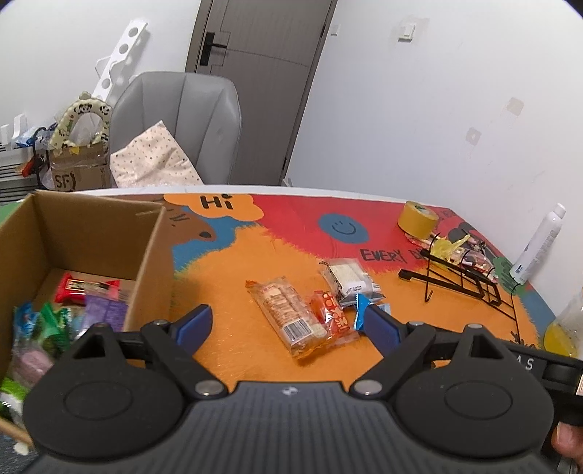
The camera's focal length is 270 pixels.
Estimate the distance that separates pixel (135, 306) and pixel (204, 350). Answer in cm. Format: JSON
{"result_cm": 11.2}
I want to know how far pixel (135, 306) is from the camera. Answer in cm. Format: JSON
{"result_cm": 13.5}
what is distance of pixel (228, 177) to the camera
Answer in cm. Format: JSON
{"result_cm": 89.9}
